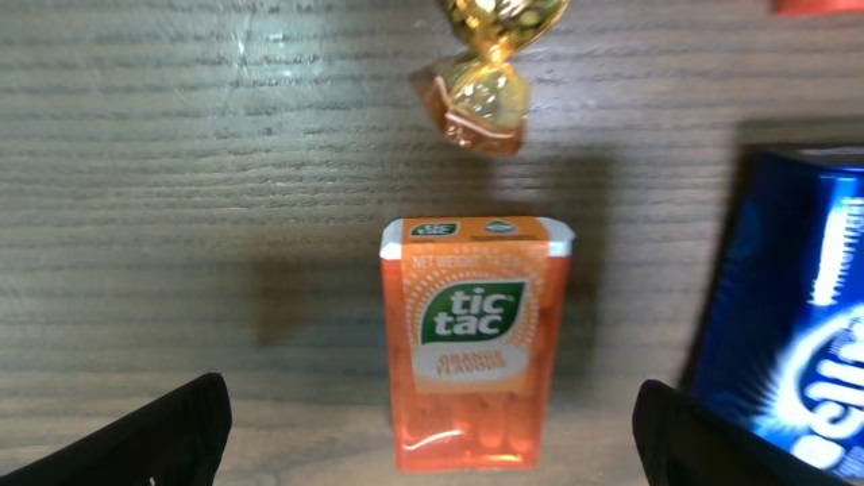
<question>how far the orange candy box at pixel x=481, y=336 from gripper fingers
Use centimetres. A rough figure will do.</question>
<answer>approximately 2 cm</answer>
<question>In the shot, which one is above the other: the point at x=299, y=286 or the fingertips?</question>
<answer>the point at x=299, y=286</answer>
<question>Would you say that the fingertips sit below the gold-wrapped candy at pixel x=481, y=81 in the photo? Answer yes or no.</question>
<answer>yes</answer>
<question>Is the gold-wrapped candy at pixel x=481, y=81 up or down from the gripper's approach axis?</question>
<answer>up</answer>
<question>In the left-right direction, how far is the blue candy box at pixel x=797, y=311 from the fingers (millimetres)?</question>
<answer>right: 75 mm</answer>
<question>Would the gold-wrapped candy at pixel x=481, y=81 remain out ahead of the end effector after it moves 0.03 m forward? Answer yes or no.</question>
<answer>no</answer>
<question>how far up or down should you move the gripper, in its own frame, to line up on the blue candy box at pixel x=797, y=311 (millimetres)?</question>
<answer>up: 24 mm</answer>
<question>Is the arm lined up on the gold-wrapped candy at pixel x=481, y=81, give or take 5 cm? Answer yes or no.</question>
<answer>no</answer>
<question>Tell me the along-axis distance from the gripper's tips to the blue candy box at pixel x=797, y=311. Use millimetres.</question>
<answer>approximately 6 mm</answer>
